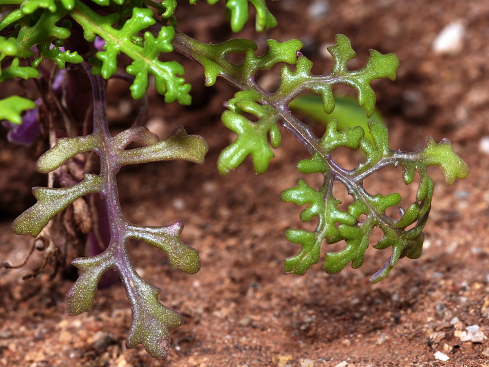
How far is the spot at pixel (450, 211) beyond the spot at pixel (51, 27) as seen from the camera? Roughly is fine.
Answer:
Roughly 5 cm.
Using depth, how far is the green lobed leaf at pixel (364, 202) from the green foliage at pixel (120, 229)? Roughly is fine.
Answer:
Roughly 3 cm.
How far does the green foliage at pixel (120, 229) lie from the point of view of this shot? Roughly is fine.
Answer:
Roughly 11 cm.
What's the 3D distance the spot at pixel (51, 27) to the spot at pixel (100, 239)? Roughly is fine.
Answer:
Roughly 4 cm.
How much distance separates the camera from the green lobed leaf at pixel (364, 202)? Roughly is fine.
Answer:
Roughly 10 cm.
